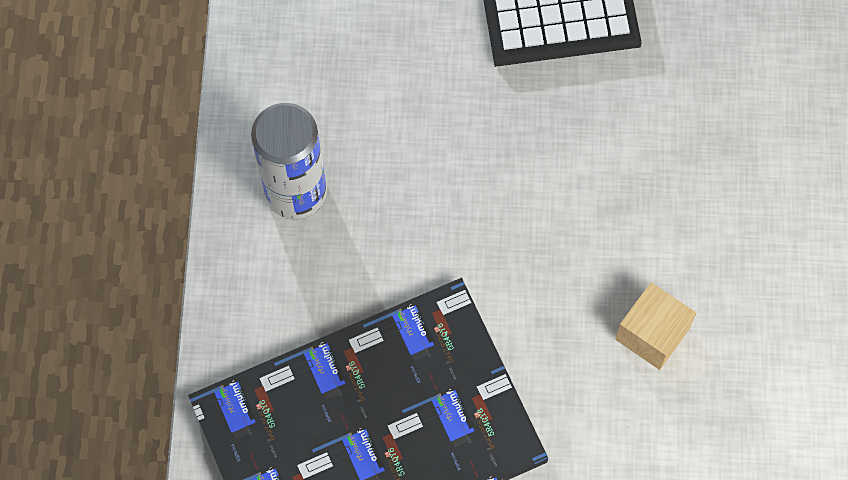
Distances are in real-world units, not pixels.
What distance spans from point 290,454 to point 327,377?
71 mm

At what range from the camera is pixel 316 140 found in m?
1.505

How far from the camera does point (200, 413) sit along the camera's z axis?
1.547 meters

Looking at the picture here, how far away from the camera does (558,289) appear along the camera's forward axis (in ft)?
5.244

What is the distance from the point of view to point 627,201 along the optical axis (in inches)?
63.95

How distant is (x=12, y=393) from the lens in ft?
8.122

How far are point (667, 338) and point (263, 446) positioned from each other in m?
0.339

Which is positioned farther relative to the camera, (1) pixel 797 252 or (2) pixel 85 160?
(2) pixel 85 160

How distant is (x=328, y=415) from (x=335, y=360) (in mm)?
47

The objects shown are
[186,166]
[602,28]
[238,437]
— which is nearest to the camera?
[238,437]

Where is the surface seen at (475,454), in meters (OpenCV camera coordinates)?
(0.042, 0.173, 1.534)

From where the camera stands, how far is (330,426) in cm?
154.2

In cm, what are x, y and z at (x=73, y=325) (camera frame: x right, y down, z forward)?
(-46.3, 11.3, 250.6)

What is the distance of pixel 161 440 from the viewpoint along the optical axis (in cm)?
245.3

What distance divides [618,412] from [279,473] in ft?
0.926

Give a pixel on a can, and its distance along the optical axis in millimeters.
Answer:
(289,160), 1497 millimeters

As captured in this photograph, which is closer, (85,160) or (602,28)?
(602,28)

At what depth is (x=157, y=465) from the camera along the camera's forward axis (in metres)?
2.442
